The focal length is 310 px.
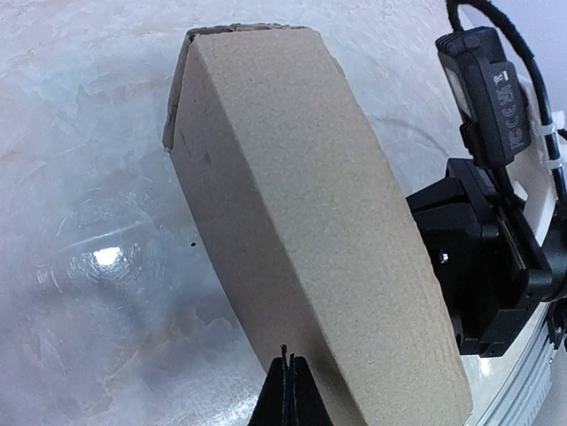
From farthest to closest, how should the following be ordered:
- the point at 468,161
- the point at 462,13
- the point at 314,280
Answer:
the point at 462,13, the point at 468,161, the point at 314,280

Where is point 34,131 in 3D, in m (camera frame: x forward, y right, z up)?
(0.137, -0.144, 0.047)

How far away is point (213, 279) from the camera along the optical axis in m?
0.16

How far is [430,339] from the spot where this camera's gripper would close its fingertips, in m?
0.05

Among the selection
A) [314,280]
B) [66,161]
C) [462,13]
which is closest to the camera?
[314,280]

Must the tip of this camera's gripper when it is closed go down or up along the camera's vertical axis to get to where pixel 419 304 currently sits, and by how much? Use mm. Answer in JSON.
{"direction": "up", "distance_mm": 20}

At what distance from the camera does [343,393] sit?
0.288 ft

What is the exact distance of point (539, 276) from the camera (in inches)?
3.71

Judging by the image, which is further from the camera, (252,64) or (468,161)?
(468,161)

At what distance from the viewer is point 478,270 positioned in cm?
12.5

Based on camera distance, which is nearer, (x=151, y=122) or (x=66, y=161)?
(x=66, y=161)

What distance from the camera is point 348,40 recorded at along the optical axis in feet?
0.85

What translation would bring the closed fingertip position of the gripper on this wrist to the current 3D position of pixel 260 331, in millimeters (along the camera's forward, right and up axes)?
(43, -13, -4)

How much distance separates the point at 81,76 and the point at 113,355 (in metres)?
0.16

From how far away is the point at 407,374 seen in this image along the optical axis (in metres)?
0.09

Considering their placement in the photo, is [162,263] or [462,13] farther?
[462,13]

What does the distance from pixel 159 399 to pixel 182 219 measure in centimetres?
9.9

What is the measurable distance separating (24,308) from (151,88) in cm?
14.8

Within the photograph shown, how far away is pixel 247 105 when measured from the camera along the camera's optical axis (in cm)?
9.2

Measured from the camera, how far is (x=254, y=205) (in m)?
0.09

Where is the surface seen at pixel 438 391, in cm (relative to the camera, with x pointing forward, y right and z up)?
(9.4, 5.8, -6.6)

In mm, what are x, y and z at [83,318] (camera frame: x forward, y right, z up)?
(130, -101, -53)

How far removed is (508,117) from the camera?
9.3 centimetres

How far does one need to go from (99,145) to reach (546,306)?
537 millimetres

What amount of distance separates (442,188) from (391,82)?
0.17 m

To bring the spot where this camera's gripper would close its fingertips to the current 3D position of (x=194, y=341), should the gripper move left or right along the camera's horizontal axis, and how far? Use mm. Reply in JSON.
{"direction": "left", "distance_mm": 48}

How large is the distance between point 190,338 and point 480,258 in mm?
148
